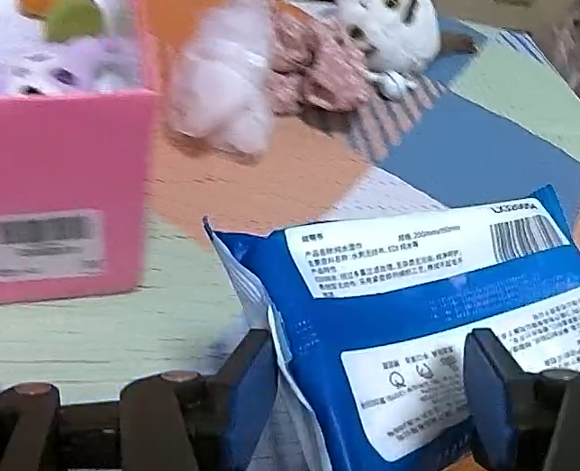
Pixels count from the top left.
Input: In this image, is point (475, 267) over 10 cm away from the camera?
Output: Yes
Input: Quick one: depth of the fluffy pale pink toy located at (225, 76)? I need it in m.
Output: Roughly 0.349 m
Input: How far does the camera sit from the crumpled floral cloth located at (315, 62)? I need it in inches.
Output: Roughly 15.7 in
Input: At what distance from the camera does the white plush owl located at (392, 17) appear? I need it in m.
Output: Roughly 0.422 m
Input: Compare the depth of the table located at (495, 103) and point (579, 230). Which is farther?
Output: The table located at (495, 103)
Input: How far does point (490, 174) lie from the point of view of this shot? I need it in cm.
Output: Roughly 40.9 cm
